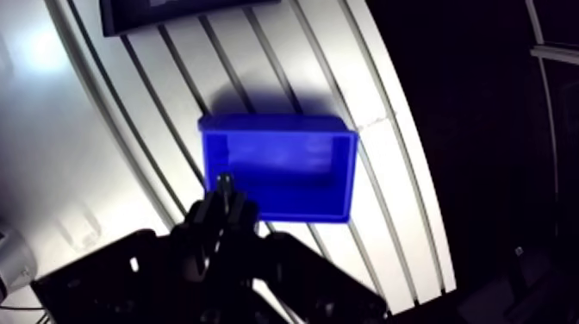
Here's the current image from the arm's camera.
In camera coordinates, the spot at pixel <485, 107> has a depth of 1.214 meters.
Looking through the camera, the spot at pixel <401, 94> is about 0.367 meters away.
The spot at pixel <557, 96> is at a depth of 1.195 meters.
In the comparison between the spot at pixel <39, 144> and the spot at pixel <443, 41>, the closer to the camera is the spot at pixel <39, 144>.
